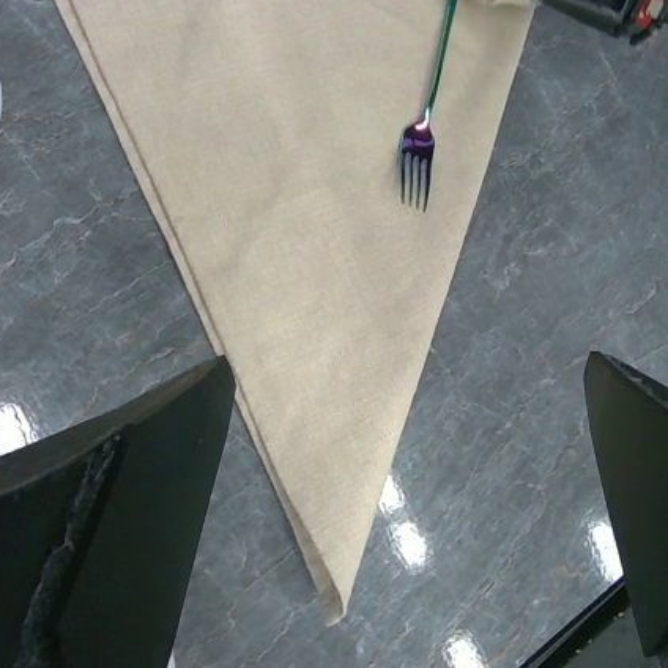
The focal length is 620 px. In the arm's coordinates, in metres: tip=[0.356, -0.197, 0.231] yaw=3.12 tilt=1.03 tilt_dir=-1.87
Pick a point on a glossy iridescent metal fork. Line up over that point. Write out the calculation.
Glossy iridescent metal fork: at (418, 161)
Spot straight below the gripper: (248, 356)
Gap right in the image ≈ 0.102 m
Gap up in the image ≈ 0.122 m
Image right, in the arm's axes = (cos(yaw), sin(yaw)) = (cos(3.12), sin(3.12)) = (-1.000, 0.022)
Image up, in the arm's axes = (-sin(yaw), cos(yaw)) = (-0.022, -1.000)
Move = gap right × image right + gap up × image up = 0.102 × (-1.000, 0.022) + 0.122 × (-0.022, -1.000) = (-0.105, -0.120) m
New position = tip + move = (0.356, -0.197) + (-0.105, -0.120) = (0.251, -0.317) m
Distance to move = √((-0.105)² + (-0.120)²) = 0.159 m
Lined up before the move (within 0.02 m)? 0.159 ≥ 0.02, so no
